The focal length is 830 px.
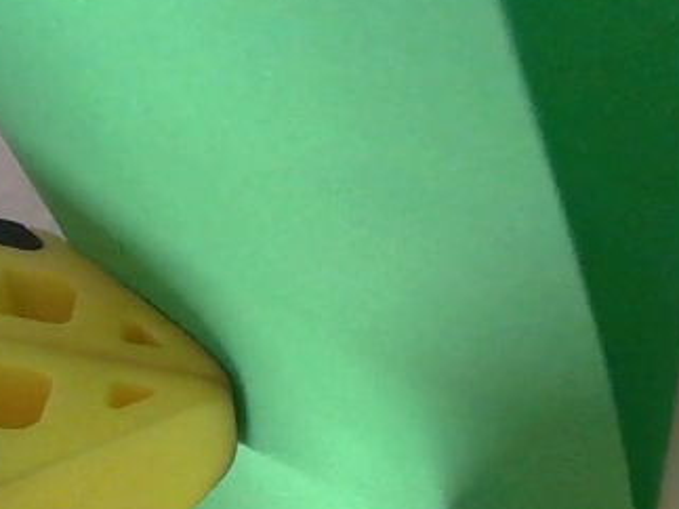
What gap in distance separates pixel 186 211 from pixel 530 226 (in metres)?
0.054

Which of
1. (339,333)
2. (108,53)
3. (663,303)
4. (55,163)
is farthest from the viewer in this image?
(55,163)

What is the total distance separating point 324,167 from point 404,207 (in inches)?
0.43

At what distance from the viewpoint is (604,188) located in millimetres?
61

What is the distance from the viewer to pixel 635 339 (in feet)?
0.209

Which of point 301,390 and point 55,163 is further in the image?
point 55,163

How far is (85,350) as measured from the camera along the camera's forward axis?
11.0cm

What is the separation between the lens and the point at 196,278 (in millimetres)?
111

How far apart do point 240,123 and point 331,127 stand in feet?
0.051

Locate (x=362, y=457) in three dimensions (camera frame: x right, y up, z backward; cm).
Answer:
(0.3, -2.4, -9.7)

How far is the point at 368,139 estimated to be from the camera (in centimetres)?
7.6

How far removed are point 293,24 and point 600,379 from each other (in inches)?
1.70

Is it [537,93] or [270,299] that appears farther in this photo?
[270,299]

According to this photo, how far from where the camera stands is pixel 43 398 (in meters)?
0.106

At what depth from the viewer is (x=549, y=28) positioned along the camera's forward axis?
0.059 m

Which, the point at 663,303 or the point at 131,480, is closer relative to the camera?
the point at 663,303

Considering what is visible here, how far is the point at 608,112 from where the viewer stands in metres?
0.058

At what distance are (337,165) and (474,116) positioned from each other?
0.74 inches

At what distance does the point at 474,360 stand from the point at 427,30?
0.030 m

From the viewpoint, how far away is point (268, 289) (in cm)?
9.9

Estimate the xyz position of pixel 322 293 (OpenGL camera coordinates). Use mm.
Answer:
(-2, -4, -91)

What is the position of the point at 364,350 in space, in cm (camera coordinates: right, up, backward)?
(0.3, -1.0, -8.9)

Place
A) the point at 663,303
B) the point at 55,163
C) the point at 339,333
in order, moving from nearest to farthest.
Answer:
the point at 663,303 → the point at 339,333 → the point at 55,163
